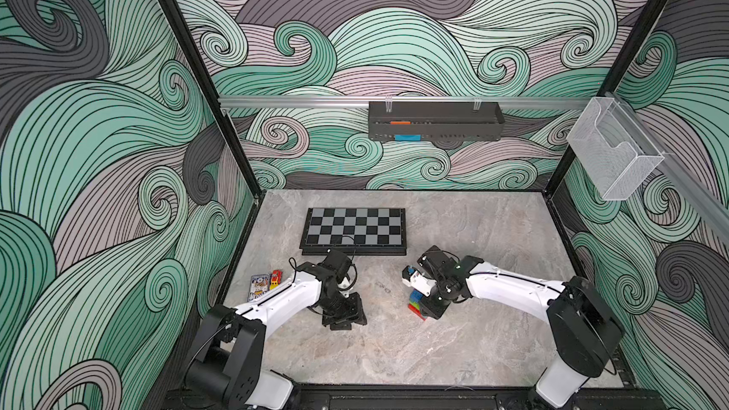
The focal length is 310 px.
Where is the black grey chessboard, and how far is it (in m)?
(366, 231), 1.061 m
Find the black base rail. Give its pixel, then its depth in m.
(622, 402), 0.777 m
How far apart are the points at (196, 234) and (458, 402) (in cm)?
85.1
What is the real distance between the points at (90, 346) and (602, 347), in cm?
88.9
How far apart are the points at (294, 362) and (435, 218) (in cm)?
66.1
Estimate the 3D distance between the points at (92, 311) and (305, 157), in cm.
74.4
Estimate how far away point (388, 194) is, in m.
1.230
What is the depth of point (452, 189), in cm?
126.6
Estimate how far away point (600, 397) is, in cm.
77.7
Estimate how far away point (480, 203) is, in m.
1.208
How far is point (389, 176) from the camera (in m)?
1.219
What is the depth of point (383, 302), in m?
0.938
